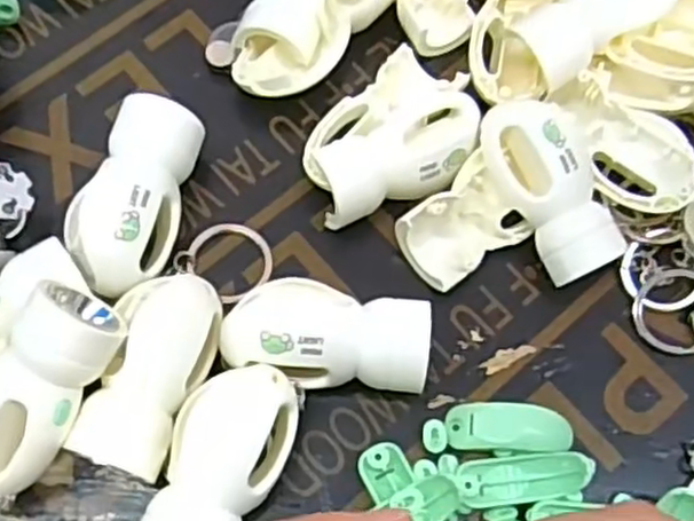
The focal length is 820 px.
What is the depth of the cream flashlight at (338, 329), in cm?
26.8
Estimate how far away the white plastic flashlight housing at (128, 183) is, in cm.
28.0
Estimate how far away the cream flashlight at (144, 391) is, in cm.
26.1
